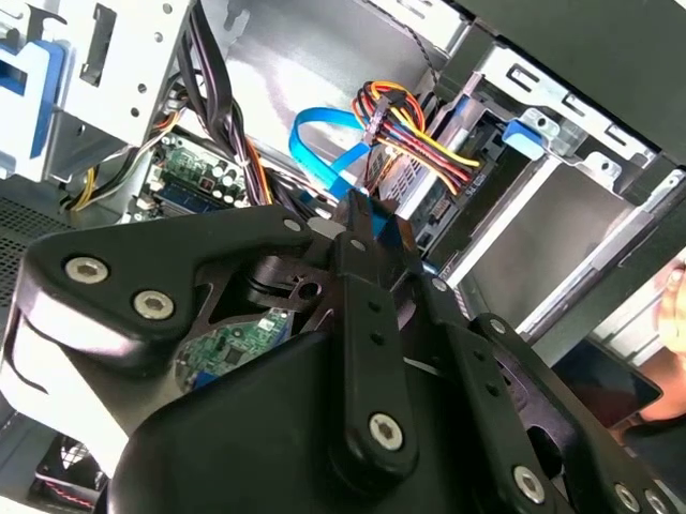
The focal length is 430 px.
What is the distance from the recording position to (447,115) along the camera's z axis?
0.219m

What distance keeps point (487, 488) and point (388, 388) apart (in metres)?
0.022

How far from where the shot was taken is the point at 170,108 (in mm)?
274

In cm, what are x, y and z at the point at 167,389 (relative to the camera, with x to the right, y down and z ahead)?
(-3.0, 2.3, 7.2)

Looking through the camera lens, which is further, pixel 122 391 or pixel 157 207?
pixel 157 207

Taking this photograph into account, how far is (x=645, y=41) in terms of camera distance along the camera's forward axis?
0.140 metres

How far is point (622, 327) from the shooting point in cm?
42.4

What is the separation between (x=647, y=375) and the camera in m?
0.459

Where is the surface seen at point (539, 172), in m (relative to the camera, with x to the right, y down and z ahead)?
(0.086, -0.035, 0.183)

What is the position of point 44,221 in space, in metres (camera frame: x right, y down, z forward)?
(-0.220, -0.024, 0.310)

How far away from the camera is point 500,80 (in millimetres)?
151

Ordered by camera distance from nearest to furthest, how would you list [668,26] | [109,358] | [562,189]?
[109,358] < [668,26] < [562,189]

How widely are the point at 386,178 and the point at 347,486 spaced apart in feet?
0.711

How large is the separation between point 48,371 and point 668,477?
2.437 ft

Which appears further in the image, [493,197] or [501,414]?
[493,197]

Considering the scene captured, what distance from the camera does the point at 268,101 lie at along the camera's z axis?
1.045 feet

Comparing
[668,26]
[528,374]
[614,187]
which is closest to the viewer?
[528,374]

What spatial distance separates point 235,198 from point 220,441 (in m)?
0.287

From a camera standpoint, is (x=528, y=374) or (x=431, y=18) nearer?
(x=528, y=374)

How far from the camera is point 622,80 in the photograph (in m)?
0.146

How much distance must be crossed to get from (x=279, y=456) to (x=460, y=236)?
0.157 m

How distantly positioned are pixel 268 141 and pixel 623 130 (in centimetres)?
24.2

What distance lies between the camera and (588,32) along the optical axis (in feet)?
0.455
